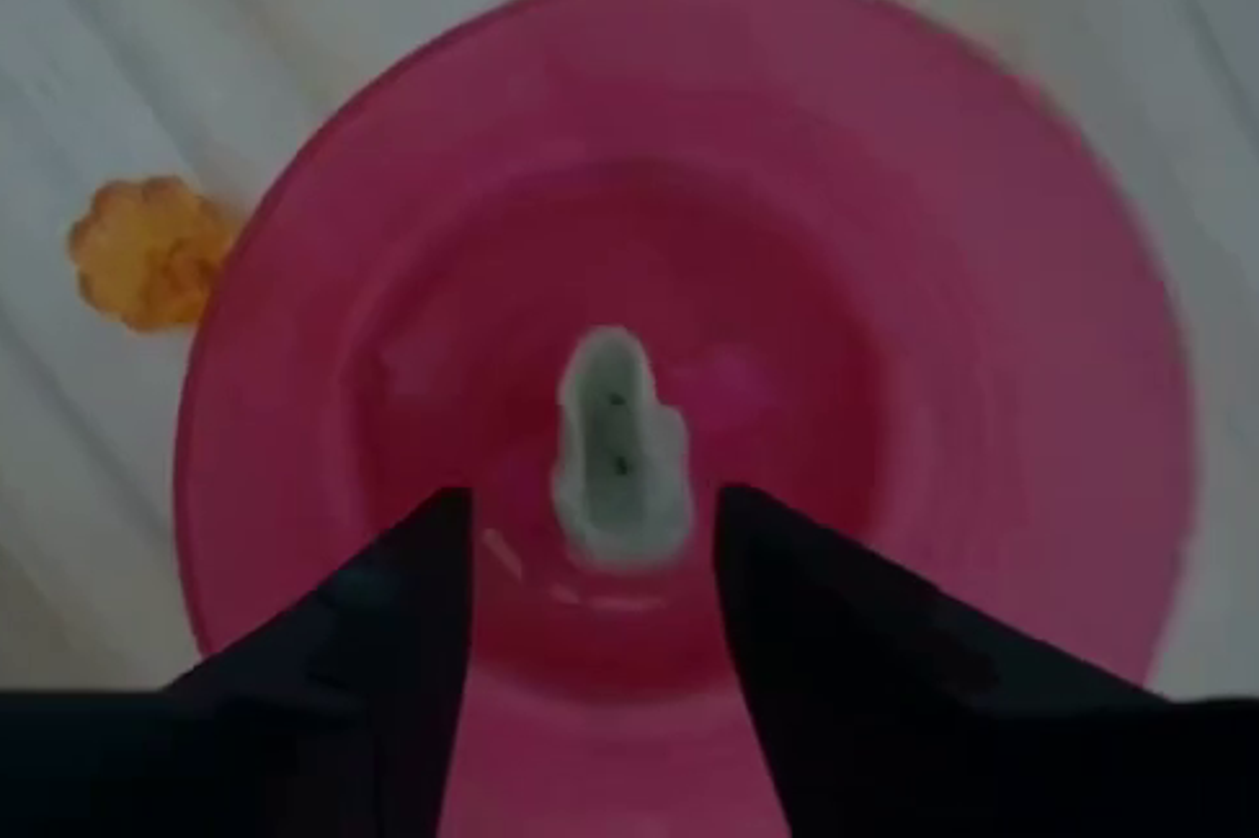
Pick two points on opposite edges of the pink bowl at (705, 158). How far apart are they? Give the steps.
True span: about 17.1 cm
Opposite edges: (183, 410), (1186, 397)
Apparent span = sqrt((1186 - 183)^2 + (410 - 397)^2) = 1003 px
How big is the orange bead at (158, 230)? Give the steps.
True span: about 2.3 cm
Opposite edges: (112, 314), (184, 186)
Apparent span = sqrt((184 - 112)^2 + (314 - 186)^2) = 147 px
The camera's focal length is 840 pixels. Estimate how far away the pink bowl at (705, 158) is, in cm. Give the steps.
Distance = focal length * true span / apparent span = 840 * 17.1 / 1003 = 14.3 cm
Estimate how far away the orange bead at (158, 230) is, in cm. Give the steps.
Distance = focal length * true span / apparent span = 840 * 2.3 / 147 = 13.1 cm
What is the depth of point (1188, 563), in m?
0.148
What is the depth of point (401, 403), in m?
0.139
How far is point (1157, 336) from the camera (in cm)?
14.4
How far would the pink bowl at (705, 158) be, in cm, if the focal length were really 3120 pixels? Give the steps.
Distance = focal length * true span / apparent span = 3120 * 17.1 / 1003 = 53.2 cm
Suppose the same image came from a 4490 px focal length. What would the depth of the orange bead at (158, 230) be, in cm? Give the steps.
Distance = focal length * true span / apparent span = 4490 * 2.3 / 147 = 70.3 cm
